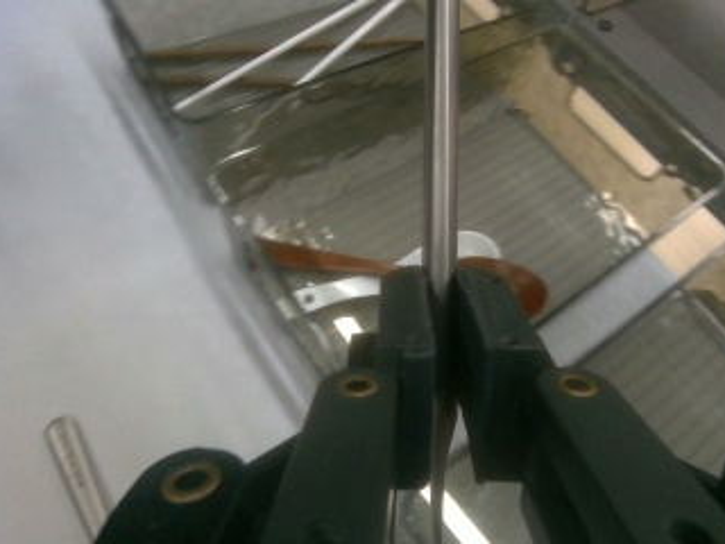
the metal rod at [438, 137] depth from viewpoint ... 4 inches
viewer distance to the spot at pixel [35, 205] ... 12 inches
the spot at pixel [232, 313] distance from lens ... 12 inches
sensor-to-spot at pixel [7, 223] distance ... 12 inches
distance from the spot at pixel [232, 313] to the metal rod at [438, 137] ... 9 inches
